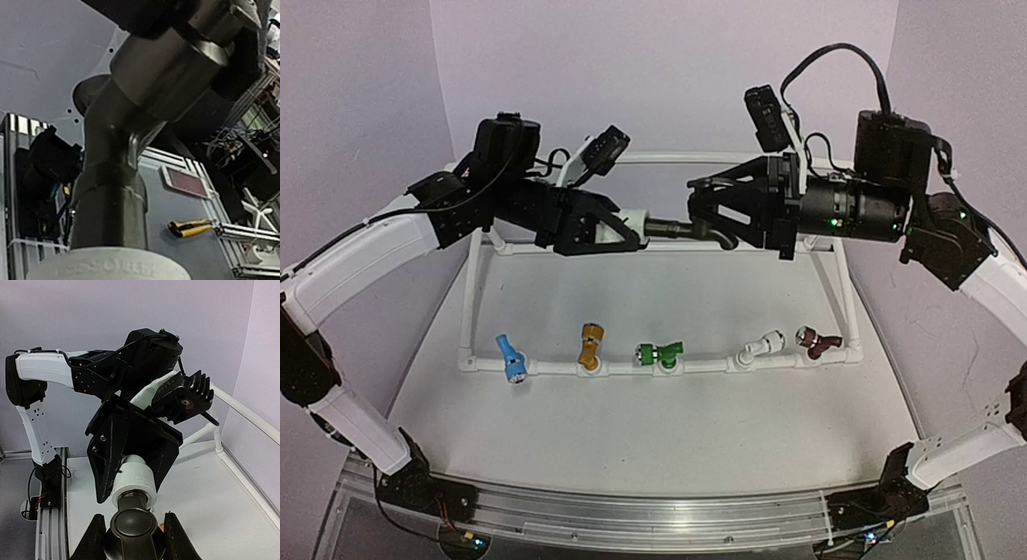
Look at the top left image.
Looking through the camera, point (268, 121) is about 363.1cm away.
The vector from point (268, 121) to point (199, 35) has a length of 374.6cm.
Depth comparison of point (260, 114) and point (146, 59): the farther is point (260, 114).
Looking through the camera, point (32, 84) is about 73.6cm away.
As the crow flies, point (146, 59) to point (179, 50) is 1.0cm.
